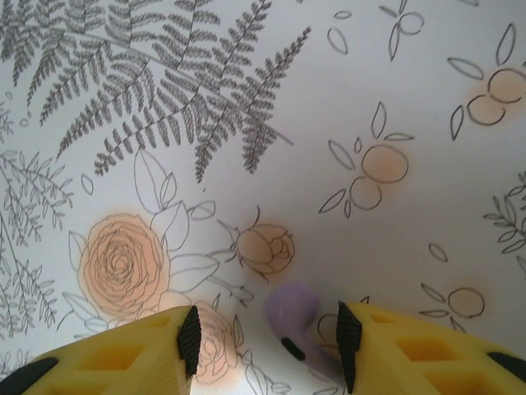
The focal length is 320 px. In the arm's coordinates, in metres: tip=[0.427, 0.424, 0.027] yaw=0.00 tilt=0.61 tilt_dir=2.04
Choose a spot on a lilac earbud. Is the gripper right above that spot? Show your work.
Lilac earbud: pixel (289, 313)
Where the gripper would land: (276, 313)
Gap right in the picture: about 0.004 m
Gap up in the picture: about 0.000 m
Picture right, in the arm's axes = (cos(yaw), sin(yaw)) = (cos(0.00), sin(0.00)) = (1.000, 0.000)
Picture up, in the arm's axes = (-sin(yaw), cos(yaw)) = (0.000, 1.000)
Move = gap right * picture right + gap up * picture up = 0.004 * (1.000, 0.000) + 0.000 * (0.000, 1.000) = (0.004, 0.000) m
Target = tip + move = (0.427, 0.424) + (0.004, 0.000) = (0.431, 0.424) m
Distance to move = sqrt(0.004^2 + 0.000^2) = 0.004 m
Lined up (within 0.02 m)? 0.004 < 0.02, so yes
